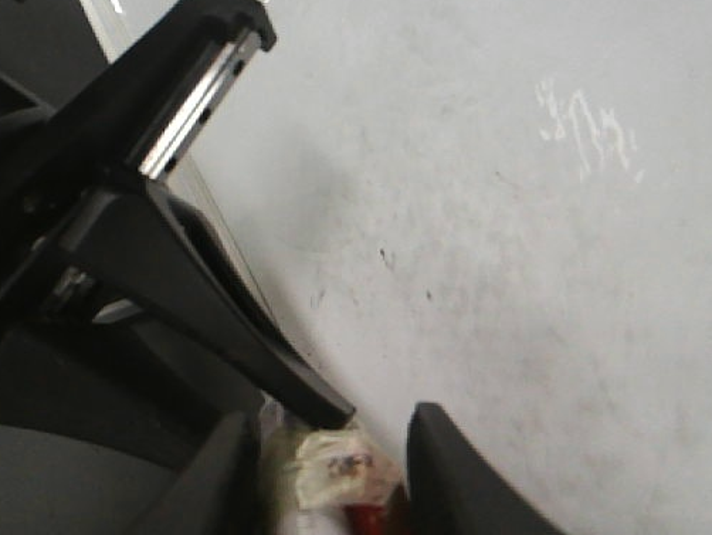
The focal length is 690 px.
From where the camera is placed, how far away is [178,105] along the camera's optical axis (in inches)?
6.61

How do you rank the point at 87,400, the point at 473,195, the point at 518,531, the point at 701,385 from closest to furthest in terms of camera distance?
1. the point at 518,531
2. the point at 87,400
3. the point at 701,385
4. the point at 473,195

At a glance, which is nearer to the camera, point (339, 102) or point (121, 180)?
point (121, 180)

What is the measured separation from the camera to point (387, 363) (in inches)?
9.50

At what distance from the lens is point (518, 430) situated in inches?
8.06

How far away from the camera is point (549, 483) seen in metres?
0.196

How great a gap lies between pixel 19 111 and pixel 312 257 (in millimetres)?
133

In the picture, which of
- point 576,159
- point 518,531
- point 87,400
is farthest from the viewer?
point 576,159

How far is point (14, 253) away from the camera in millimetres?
160

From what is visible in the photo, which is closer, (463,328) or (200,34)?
(200,34)

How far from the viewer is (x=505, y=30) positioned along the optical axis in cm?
22.4

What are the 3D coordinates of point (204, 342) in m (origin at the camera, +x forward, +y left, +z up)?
(0.152, 0.033, -0.017)

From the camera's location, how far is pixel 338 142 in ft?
0.895

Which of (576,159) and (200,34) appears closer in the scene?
(200,34)

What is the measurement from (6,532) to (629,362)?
14.40 inches

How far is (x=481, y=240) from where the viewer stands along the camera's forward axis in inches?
8.68

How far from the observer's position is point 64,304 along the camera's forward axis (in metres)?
0.160

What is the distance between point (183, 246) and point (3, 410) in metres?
0.055

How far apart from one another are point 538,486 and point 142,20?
0.342 meters

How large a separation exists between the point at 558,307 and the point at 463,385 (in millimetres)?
40

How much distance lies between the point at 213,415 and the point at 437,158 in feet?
0.384

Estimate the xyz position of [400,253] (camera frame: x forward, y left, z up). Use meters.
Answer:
(0.243, -0.016, 0.005)

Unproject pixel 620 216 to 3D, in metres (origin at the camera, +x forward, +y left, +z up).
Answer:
(0.191, -0.071, 0.014)
